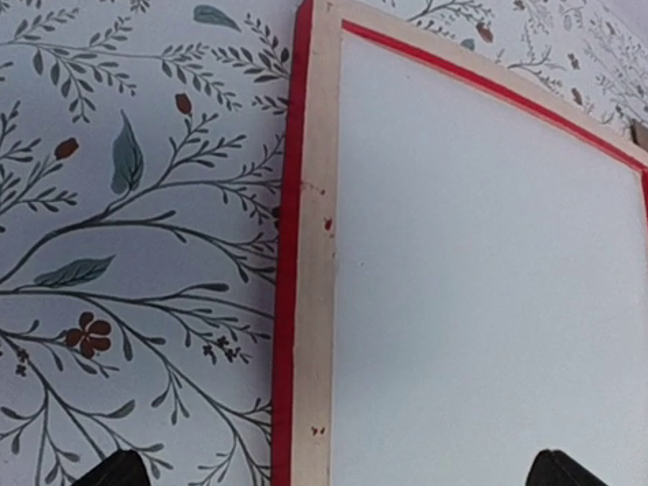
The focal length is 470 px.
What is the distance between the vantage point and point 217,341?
0.543 feet

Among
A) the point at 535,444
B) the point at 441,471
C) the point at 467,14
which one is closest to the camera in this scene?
the point at 441,471

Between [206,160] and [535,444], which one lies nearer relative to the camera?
[206,160]

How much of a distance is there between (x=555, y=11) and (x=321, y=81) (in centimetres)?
29.5

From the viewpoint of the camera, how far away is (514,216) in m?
0.247

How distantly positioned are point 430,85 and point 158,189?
6.06 inches

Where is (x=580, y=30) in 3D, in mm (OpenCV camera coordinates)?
(239, -200, 359)

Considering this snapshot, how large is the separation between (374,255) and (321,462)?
0.091 meters

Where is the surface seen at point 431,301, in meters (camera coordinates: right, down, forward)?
(0.050, 0.027, 0.213)

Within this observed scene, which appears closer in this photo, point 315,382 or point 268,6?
point 315,382

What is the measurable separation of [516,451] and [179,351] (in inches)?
6.95

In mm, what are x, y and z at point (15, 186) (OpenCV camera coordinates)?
(-111, -20, 141)

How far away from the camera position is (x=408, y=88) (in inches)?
9.16

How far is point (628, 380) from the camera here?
0.909ft

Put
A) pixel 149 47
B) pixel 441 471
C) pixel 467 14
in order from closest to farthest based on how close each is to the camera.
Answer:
pixel 149 47
pixel 441 471
pixel 467 14

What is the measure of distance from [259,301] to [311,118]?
0.075m

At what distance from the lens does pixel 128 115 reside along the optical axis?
0.165 meters

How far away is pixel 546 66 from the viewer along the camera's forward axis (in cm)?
31.0

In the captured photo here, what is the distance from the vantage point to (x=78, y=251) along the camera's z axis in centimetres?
14.9

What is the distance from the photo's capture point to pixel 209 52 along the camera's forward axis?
7.32 inches

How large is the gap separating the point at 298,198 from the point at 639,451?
33.0 centimetres

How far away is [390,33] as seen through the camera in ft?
0.695

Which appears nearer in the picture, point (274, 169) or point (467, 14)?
point (274, 169)
